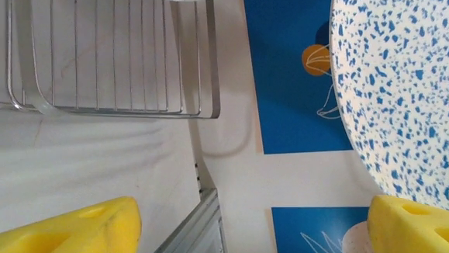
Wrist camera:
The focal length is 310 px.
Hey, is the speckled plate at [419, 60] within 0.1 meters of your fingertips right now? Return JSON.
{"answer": false}
